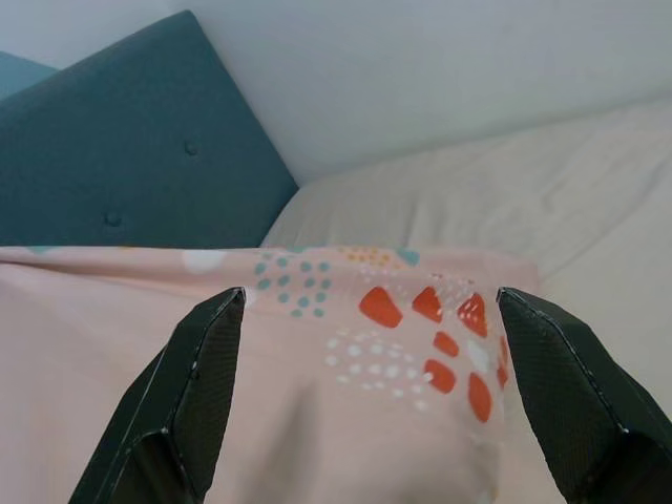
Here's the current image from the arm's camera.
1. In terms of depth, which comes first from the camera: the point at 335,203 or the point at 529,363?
the point at 529,363
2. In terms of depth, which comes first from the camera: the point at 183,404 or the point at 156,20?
the point at 183,404
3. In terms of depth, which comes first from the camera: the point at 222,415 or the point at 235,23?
the point at 222,415
